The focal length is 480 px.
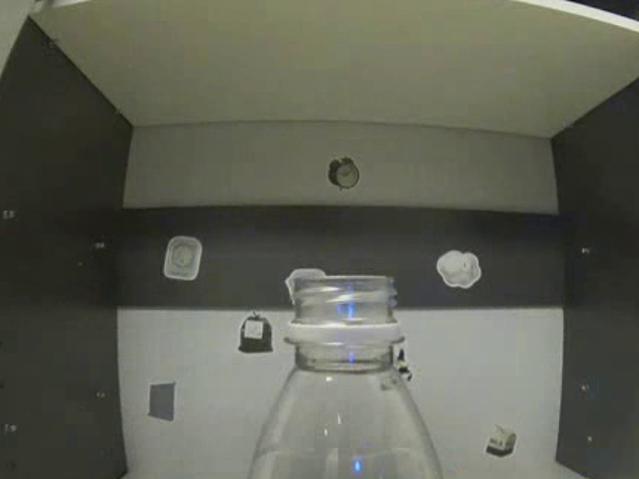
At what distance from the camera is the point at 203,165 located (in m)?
0.503

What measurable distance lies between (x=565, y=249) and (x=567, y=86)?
21.1 cm

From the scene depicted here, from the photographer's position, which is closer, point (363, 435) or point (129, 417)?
point (363, 435)

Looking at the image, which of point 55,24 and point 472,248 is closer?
point 55,24

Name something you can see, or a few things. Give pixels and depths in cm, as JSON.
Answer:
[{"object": "cabinet", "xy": [350, 43], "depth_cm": 35.6}]

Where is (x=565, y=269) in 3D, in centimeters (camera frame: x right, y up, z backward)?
(28.0, -3.2, -48.9)

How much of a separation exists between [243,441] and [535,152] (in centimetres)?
50.2

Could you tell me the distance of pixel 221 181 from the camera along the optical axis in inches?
19.65

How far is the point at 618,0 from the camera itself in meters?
0.334

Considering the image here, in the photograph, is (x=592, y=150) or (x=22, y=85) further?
(x=592, y=150)

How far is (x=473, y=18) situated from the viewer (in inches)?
12.03

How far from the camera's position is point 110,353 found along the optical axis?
43.6 centimetres

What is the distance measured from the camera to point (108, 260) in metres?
0.450

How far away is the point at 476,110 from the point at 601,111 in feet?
0.441

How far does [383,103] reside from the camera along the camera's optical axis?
0.470 metres

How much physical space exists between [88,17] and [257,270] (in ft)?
1.040

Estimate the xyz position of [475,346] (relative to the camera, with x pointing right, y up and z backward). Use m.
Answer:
(0.166, -0.126, -0.471)

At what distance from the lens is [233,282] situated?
47.5 centimetres
